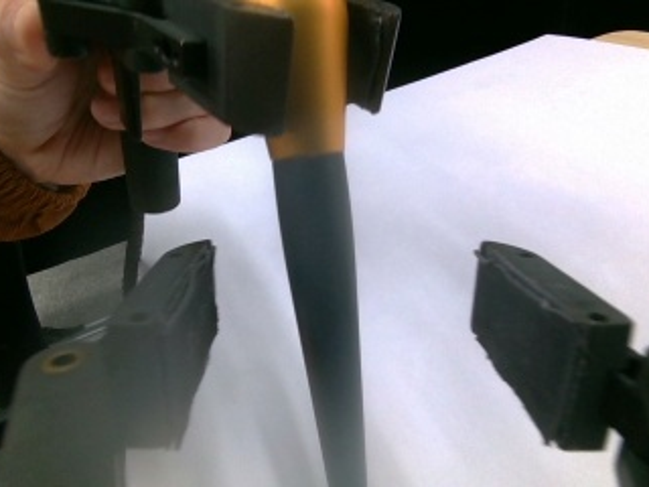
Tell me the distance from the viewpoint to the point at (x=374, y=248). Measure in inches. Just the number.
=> 11.2
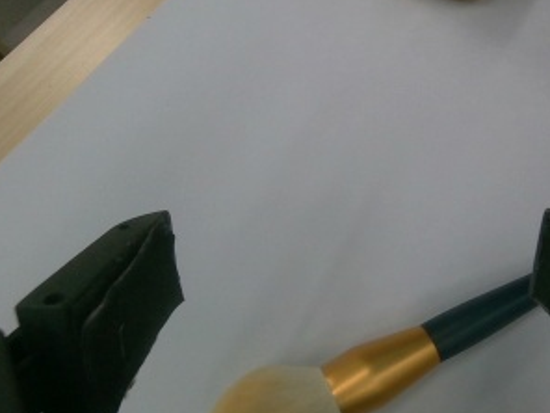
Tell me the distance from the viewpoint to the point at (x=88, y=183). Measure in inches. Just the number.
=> 9.5
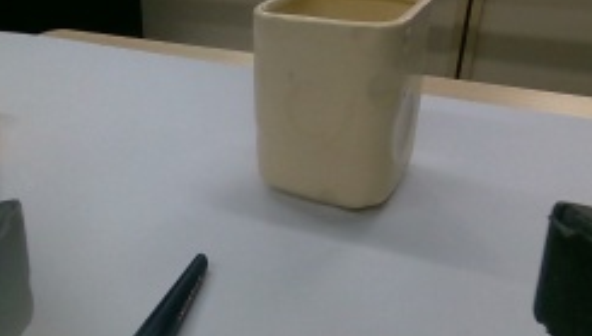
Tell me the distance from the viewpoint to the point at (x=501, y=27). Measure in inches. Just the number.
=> 57.1
